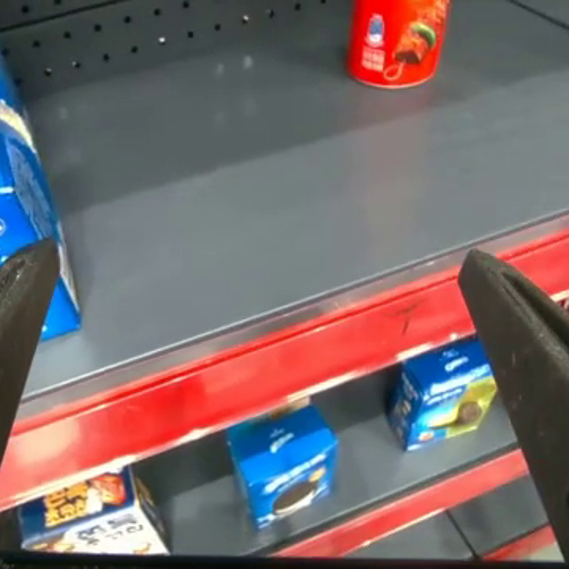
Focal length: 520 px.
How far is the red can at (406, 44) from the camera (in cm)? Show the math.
Real size ≈ 6.1 cm
Endpoints: (351, 44), (441, 44)
Size in pixels = 441 − 351 = 90 px
Depth = focal length × real size / size in pixels = 520 × 6.1 / 90 = 35.2 cm
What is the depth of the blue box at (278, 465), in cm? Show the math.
Real size ≈ 9.7 cm
Endpoints: (240, 479), (335, 447)
Size in pixels = √((335 − 240)² + (479 − 447)²) = 100 px
Depth = focal length × real size / size in pixels = 520 × 9.7 / 100 = 50.4 cm
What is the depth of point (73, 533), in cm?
43.0
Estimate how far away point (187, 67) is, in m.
0.42
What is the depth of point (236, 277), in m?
0.28
